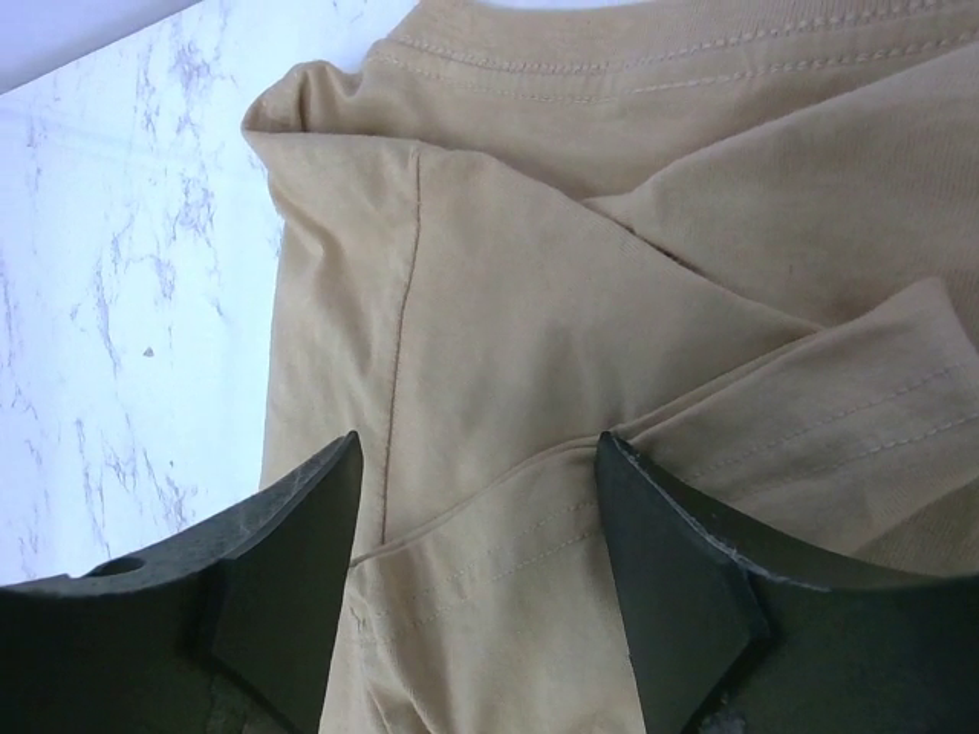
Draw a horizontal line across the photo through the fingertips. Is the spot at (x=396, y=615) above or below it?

Below.

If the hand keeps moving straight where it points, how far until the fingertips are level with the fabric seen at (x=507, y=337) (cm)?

2.8 cm.

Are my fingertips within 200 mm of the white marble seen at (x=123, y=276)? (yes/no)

No.

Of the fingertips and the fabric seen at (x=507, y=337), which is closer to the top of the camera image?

The fabric seen at (x=507, y=337).

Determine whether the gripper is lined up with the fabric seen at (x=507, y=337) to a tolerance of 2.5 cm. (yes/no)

Yes.

